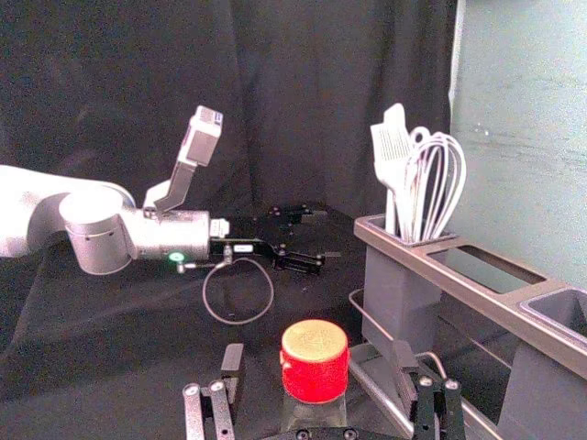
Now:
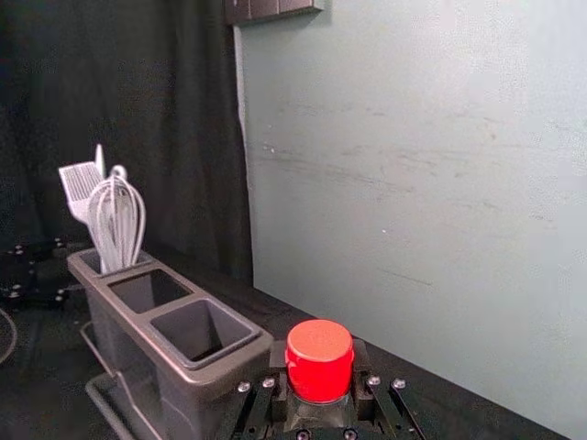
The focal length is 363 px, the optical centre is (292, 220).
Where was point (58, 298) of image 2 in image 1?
[318, 262]
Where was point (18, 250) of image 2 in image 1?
[276, 212]
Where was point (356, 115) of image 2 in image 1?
out of view
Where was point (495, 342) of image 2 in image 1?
out of view
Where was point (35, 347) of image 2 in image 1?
[277, 304]
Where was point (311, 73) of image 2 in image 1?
[565, 38]
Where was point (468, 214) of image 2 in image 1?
out of view
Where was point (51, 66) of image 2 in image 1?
[280, 44]
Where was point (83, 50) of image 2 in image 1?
[308, 28]
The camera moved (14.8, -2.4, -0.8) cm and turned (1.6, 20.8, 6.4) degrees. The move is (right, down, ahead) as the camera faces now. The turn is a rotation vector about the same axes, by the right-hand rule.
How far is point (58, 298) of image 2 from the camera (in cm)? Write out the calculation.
Match in image 1: (318, 262)
Lens distortion: small
With the camera's turn undone = (318, 262) rotated by (-1.6, -20.8, -6.4) degrees = (189, 279)
Shift in x = 189 - 58 = 131 px
Pixels from centre = 189 - 292 = -103 px
Depth = (focal length * move right - pixels from centre * move ahead) / shift = (363 * 14.8 - (-103) * (-0.8)) / 131 = (5372.4 - 82.4) / 131 = 5290 / 131 = 40.4 cm
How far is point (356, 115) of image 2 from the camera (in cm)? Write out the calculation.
Match in image 1: out of view, so can't triangulate
Depth ~ 73.0 cm
